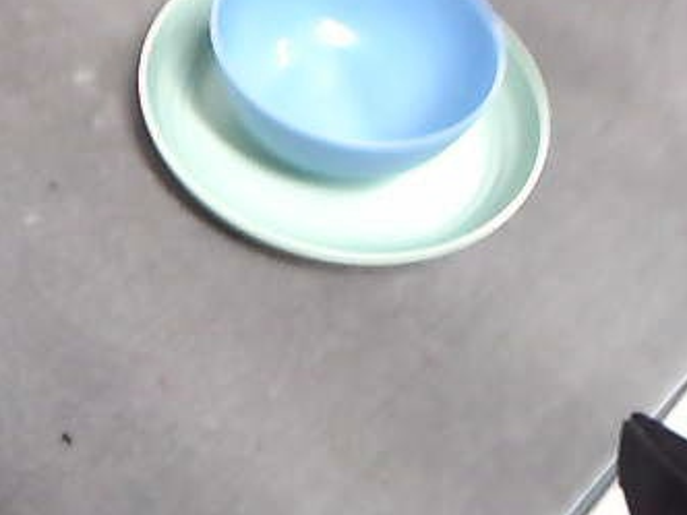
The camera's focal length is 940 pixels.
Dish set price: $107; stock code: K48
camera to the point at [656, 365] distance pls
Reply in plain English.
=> I'd estimate 429 mm.
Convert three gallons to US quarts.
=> 12 quarts
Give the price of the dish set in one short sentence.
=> The dish set costs $107.
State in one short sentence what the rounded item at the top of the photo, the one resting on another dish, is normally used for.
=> It is normally used for holding or serving food.
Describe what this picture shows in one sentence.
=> A blue bowl sits on a pale green plate on a grey surface, with part of a black object at the bottom right corner.
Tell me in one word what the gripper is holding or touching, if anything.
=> Nothing
